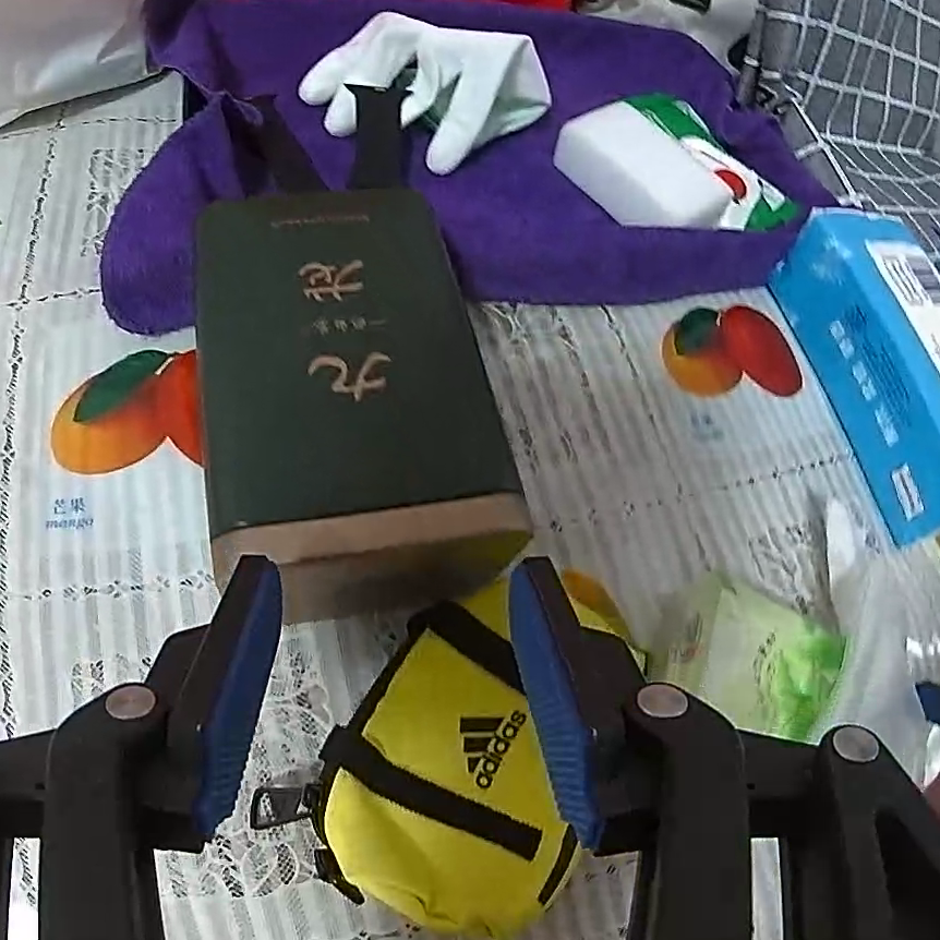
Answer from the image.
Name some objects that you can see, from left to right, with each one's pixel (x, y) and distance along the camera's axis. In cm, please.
- dark green box: [357, 443], 16.2 cm
- white glove: [482, 87], 28.3 cm
- white sponge: [639, 173], 28.4 cm
- green plastic packet: [757, 661], 18.4 cm

